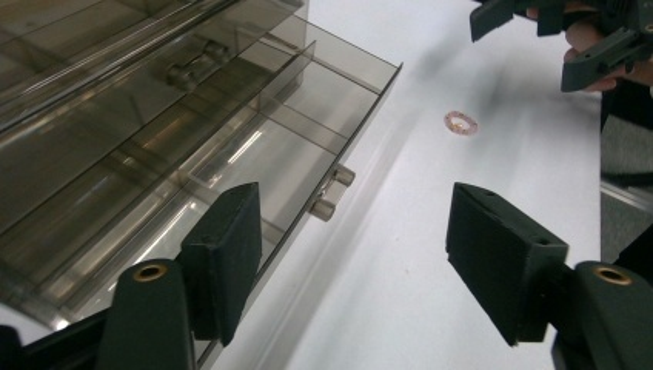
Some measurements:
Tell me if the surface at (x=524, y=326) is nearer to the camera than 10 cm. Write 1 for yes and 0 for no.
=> 1
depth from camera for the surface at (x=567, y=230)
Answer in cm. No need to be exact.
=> 24 cm.
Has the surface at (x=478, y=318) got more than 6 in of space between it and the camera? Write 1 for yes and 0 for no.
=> 1
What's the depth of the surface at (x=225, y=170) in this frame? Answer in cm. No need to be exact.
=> 23 cm.
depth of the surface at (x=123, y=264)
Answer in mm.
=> 186 mm.
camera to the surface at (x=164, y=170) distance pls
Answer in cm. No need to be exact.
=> 18 cm.
